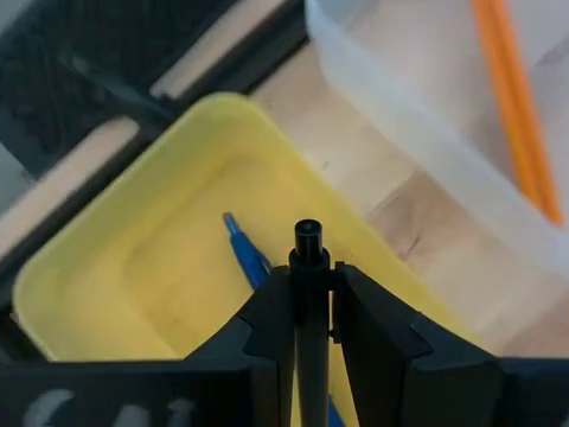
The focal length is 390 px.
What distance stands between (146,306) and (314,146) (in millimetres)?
129

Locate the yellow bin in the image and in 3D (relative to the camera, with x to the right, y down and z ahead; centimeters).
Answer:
(121,279), at (-9.1, 3.7, 21.1)

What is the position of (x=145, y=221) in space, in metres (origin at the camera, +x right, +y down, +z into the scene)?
(-0.073, 0.004, 0.201)

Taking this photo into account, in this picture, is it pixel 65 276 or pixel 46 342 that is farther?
pixel 65 276

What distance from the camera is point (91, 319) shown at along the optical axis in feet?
0.639

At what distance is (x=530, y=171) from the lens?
0.682 ft

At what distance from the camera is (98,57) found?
0.216 metres

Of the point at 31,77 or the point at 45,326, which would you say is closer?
the point at 45,326

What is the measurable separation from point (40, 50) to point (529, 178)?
11.11 inches

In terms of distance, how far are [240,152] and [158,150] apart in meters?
0.062

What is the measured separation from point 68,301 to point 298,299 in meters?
0.143

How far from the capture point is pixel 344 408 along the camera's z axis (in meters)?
0.204

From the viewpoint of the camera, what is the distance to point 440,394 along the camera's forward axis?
0.162ft

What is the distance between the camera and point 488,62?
0.706ft

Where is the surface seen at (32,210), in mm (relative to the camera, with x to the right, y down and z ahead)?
(-143, -2, 215)

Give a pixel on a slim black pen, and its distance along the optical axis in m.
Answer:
(307, 297), 0.097 m

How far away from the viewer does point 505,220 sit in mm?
210

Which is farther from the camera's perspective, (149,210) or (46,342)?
(149,210)

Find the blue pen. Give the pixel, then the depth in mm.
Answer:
(248, 255), 206 mm

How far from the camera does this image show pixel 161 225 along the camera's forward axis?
213 mm
